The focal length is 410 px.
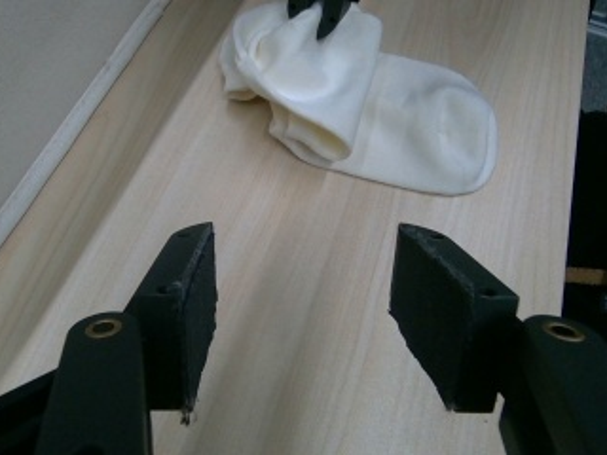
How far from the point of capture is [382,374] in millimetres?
173

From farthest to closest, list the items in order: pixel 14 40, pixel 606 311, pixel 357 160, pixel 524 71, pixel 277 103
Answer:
pixel 606 311 → pixel 524 71 → pixel 357 160 → pixel 277 103 → pixel 14 40

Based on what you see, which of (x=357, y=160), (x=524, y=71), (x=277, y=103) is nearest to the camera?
(x=277, y=103)

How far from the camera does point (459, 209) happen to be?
0.681ft

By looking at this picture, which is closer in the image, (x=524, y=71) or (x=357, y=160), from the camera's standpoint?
(x=357, y=160)

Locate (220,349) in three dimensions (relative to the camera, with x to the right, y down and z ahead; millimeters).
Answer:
(-34, 51, 168)

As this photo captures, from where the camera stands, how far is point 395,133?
21.9cm

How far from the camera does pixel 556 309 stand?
0.194 m

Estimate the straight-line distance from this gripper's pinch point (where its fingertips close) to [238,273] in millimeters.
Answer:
74

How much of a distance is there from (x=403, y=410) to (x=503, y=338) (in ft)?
0.354

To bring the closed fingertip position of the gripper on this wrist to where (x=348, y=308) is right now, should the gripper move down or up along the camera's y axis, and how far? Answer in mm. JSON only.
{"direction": "down", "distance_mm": 27}

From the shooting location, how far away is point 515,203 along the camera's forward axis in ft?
0.698

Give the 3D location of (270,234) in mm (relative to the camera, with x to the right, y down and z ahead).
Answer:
(-16, 3, 190)

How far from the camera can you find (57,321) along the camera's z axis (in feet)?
0.534

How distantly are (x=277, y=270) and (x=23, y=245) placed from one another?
0.114m

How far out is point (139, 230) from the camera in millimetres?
182

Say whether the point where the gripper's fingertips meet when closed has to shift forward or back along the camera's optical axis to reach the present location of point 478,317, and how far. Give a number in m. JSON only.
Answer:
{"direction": "back", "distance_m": 0.040}

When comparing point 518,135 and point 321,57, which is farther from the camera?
point 518,135

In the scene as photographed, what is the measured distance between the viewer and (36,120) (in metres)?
0.172

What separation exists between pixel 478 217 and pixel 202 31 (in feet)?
0.594

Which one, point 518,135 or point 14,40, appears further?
point 518,135

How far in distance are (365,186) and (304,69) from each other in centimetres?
6.3

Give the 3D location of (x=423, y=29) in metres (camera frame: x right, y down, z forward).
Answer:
(0.071, -0.119, 0.252)

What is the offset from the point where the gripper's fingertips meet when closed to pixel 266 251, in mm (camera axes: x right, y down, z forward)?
(-17, 3, 73)

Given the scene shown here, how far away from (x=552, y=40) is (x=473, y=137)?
0.105 meters

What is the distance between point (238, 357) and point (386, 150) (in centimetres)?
12.4

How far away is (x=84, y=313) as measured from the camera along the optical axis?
16.5 centimetres
